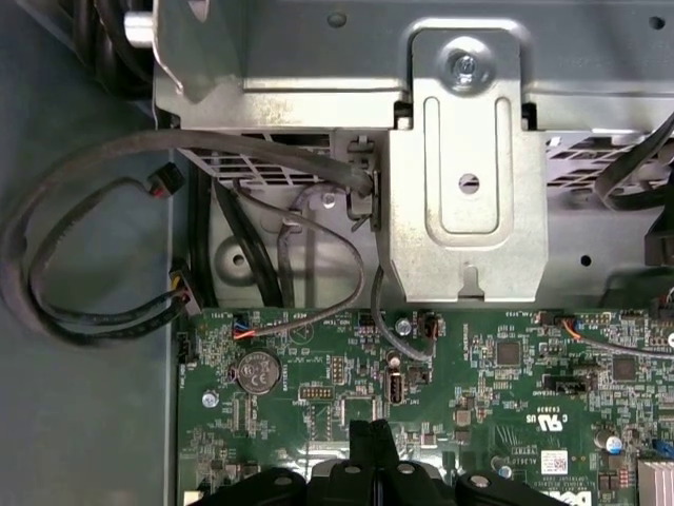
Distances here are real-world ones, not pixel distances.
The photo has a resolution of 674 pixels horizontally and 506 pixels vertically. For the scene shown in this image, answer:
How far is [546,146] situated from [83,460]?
0.606 feet

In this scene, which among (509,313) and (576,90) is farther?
(509,313)

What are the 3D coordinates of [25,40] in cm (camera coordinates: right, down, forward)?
(-8.1, -5.7, 10.8)

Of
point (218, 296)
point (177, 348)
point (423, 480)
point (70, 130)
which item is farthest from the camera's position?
point (218, 296)

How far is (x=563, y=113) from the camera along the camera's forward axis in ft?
0.423

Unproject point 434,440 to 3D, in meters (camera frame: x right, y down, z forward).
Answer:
(0.048, 0.088, 0.203)

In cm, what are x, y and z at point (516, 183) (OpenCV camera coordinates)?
(5.5, -2.3, 12.6)

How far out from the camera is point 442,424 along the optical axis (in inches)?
8.01

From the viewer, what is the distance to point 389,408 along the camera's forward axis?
0.203 metres

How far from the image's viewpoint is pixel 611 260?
22.1 centimetres

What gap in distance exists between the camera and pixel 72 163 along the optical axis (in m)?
0.097

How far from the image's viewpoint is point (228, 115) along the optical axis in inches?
5.09

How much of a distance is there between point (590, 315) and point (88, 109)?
232 mm

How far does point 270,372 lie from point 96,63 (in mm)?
141

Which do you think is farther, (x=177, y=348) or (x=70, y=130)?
(x=177, y=348)

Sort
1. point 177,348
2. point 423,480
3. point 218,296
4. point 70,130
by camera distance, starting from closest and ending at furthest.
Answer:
1. point 423,480
2. point 70,130
3. point 177,348
4. point 218,296

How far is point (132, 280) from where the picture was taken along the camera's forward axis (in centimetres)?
16.1

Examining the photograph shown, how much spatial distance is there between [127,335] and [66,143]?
0.063 m

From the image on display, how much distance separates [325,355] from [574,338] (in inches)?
4.87

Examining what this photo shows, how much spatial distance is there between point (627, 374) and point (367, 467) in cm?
16.6

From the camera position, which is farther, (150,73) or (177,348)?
(177,348)

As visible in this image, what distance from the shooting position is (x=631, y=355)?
0.674 feet

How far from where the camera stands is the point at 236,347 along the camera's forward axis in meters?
0.204
